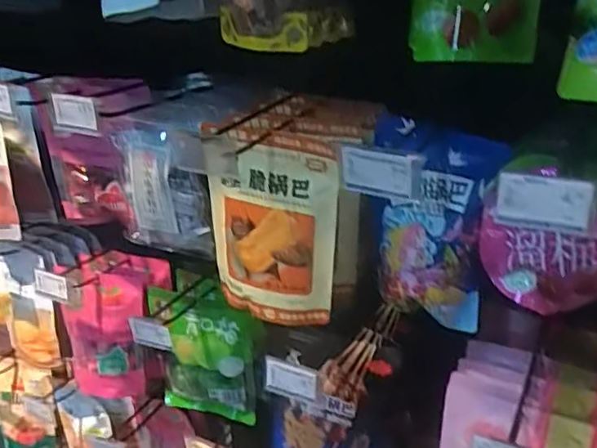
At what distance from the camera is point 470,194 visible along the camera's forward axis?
0.630 m

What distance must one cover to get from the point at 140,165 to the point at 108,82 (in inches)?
5.87

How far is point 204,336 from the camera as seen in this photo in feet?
3.014

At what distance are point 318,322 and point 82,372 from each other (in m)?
0.490

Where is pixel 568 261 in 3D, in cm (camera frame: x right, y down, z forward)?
(27.8, 3.8, 57.1)

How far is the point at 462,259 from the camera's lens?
26.51 inches

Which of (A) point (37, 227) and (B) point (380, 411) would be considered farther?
(A) point (37, 227)

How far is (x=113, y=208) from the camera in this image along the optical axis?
3.051 feet

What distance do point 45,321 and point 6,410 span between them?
0.347m

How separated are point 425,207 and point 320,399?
32.9cm

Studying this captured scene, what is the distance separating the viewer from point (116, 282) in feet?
3.214

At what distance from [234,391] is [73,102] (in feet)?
1.691

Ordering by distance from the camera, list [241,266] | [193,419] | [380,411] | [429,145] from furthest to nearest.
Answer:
1. [193,419]
2. [380,411]
3. [241,266]
4. [429,145]

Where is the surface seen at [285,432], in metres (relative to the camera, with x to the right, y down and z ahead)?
(-0.020, 0.319, 0.878)

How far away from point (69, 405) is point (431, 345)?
2.554ft

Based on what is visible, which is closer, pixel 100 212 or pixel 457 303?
pixel 457 303

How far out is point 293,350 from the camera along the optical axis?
2.667 ft

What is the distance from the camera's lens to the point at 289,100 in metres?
0.794

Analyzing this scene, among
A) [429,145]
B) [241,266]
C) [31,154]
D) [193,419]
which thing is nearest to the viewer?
[429,145]

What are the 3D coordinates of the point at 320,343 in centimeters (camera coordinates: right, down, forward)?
(3.2, 17.0, 81.0)

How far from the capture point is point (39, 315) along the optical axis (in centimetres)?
108.1

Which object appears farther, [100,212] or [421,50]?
[100,212]

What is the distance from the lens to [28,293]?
1.058m
